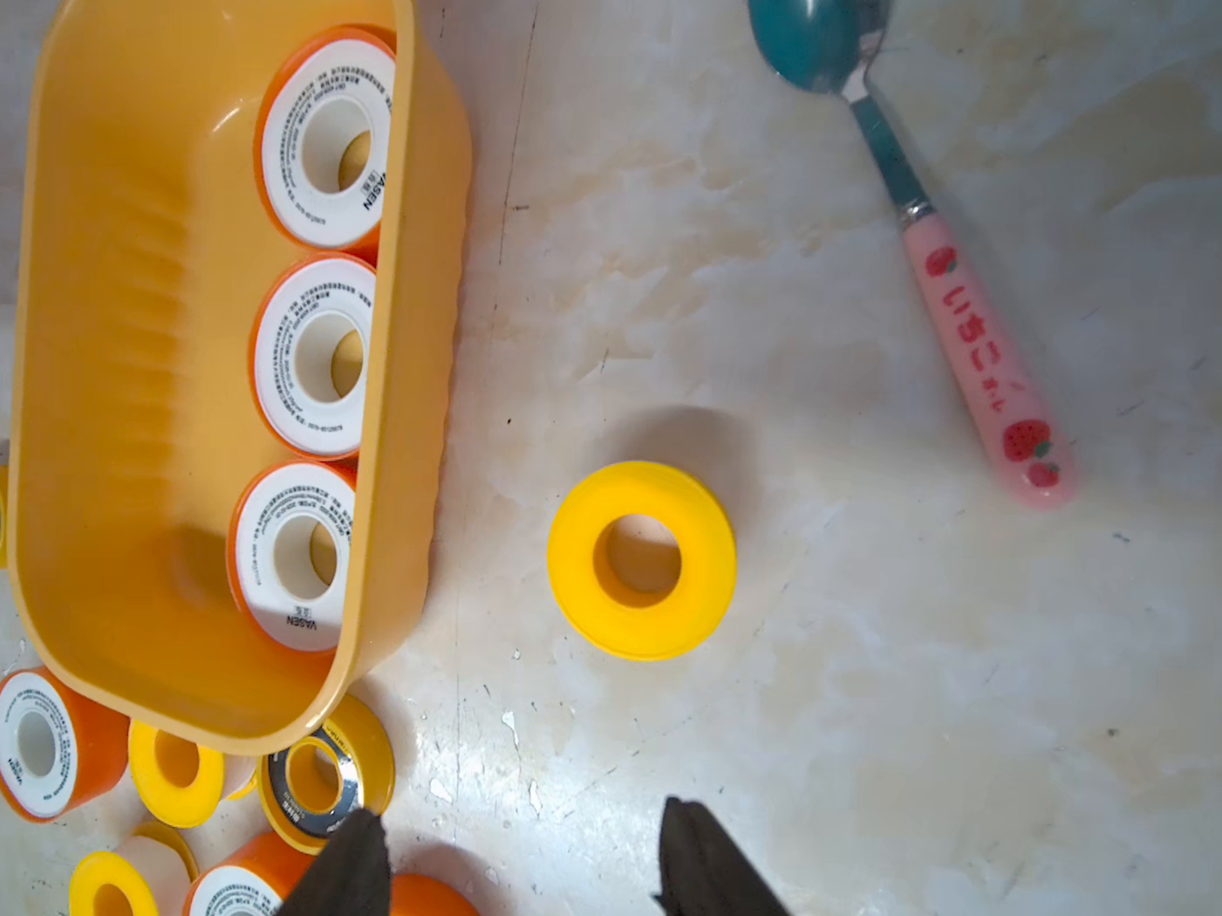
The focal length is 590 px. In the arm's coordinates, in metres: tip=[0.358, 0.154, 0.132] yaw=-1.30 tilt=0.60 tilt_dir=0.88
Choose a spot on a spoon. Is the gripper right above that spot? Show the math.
Spoon: at (820, 37)
Spot straight below the gripper: (652, 668)
Error right in the image: about 0.052 m
Error up in the image: about 0.181 m
Image right, in the arm's axes = (cos(yaw), sin(yaw)) = (cos(-1.30), sin(-1.30)) = (0.267, -0.964)
Image up, in the arm's axes = (-sin(yaw), cos(yaw)) = (0.964, 0.267)
Move = error right * image right + error up * image up = 0.052 * (0.267, -0.964) + 0.181 * (0.964, 0.267) = (0.188, -0.002) m
Goal = tip + move = (0.358, 0.154) + (0.188, -0.002) = (0.546, 0.152) m
Distance to move = sqrt(0.188^2 + (-0.002)^2) = 0.188 m
Lined up (within 0.02 m)? 0.188 >= 0.02, so no
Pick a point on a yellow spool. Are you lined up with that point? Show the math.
Yellow spool: at (645, 626)
Spot straight below the gripper: (652, 668)
Error right in the image: about 0.003 m
Error up in the image: about 0.018 m
Image right, in the arm's axes = (cos(yaw), sin(yaw)) = (cos(-1.30), sin(-1.30)) = (0.267, -0.964)
Image up, in the arm's axes = (-sin(yaw), cos(yaw)) = (0.964, 0.267)
Move = error right * image right + error up * image up = 0.003 * (0.267, -0.964) + 0.018 * (0.964, 0.267) = (0.018, 0.002) m
Goal = tip + move = (0.358, 0.154) + (0.018, 0.002) = (0.376, 0.156) m
Distance to move = sqrt(0.018^2 + 0.002^2) = 0.018 m
Lined up (within 0.02 m)? 0.018 < 0.02, so yes
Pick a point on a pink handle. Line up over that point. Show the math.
Pink handle: at (1029, 455)
Spot straight below the gripper: (652, 668)
Error right in the image: about 0.103 m
Error up in the image: about 0.065 m
Image right, in the arm's axes = (cos(yaw), sin(yaw)) = (cos(-1.30), sin(-1.30)) = (0.267, -0.964)
Image up, in the arm's axes = (-sin(yaw), cos(yaw)) = (0.964, 0.267)
Move = error right * image right + error up * image up = 0.103 * (0.267, -0.964) + 0.065 * (0.964, 0.267) = (0.090, -0.082) m
Goal = tip + move = (0.358, 0.154) + (0.090, -0.082) = (0.448, 0.072) m
Distance to move = sqrt(0.090^2 + (-0.082)^2) = 0.122 m
Lined up before the move (within 0.02 m)? 0.122 >= 0.02, so no
